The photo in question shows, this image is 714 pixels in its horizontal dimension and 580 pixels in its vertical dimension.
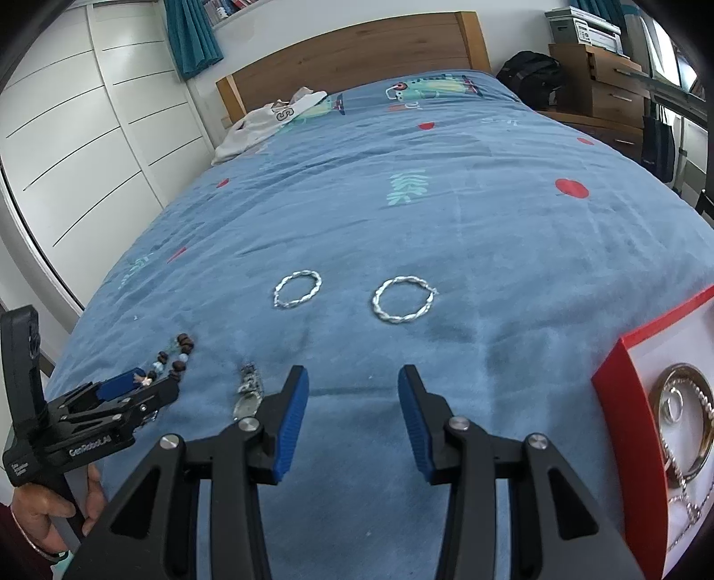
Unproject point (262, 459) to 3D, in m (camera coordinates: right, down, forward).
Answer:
(-0.026, 0.045, 0.066)

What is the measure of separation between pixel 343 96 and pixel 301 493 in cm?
131.6

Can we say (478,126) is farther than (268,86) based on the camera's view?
No

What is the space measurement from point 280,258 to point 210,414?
15.5 centimetres

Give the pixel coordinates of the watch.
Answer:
[248, 392]

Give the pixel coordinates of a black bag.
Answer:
(529,73)

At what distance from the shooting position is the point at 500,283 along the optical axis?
0.532 feet

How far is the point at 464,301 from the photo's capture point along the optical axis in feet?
0.531

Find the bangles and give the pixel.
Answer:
(298, 290)

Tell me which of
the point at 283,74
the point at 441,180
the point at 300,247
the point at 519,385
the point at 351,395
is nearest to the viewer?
the point at 519,385

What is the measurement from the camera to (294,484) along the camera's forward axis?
11.1 centimetres

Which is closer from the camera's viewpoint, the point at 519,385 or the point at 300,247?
the point at 519,385

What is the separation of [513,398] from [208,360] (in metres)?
0.204

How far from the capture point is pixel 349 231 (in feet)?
0.834

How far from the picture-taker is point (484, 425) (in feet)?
0.350

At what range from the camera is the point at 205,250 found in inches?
13.25

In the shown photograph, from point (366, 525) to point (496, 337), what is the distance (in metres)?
0.118

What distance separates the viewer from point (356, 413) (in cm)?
13.2

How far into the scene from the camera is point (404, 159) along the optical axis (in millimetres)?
366

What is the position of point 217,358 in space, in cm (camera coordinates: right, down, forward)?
(-10.3, 4.4, 18.7)

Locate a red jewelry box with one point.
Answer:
(624, 402)
